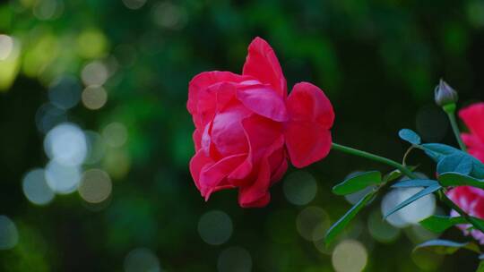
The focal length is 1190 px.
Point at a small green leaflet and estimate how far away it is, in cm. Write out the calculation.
Position in the image: (446, 246)
Opposite edges: (415, 247), (478, 247)
Size in the image = 478 - 415 = 63 px
Physical size ≈ 3.4 cm
Depth = focal length * physical size / size in the image = 1190 * 3.4 / 63 = 64.2 cm
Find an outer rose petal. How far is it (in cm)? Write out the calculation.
Position in the image: (308, 124)
Opposite edges: (306, 165), (309, 83)
Size in the image = sqrt((309 - 306)^2 + (165 - 83)^2) = 82 px
Physical size ≈ 3.6 cm
Depth = focal length * physical size / size in the image = 1190 * 3.6 / 82 = 52.2 cm
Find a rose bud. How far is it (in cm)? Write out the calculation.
Position in the image: (445, 94)
Opposite edges: (437, 85), (452, 104)
Size in the image = sqrt((452 - 437)^2 + (104 - 85)^2) = 24 px
Physical size ≈ 1.3 cm
Depth = focal length * physical size / size in the image = 1190 * 1.3 / 24 = 64.5 cm
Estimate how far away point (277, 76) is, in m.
0.547
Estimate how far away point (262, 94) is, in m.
0.532
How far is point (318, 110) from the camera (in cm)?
52.2
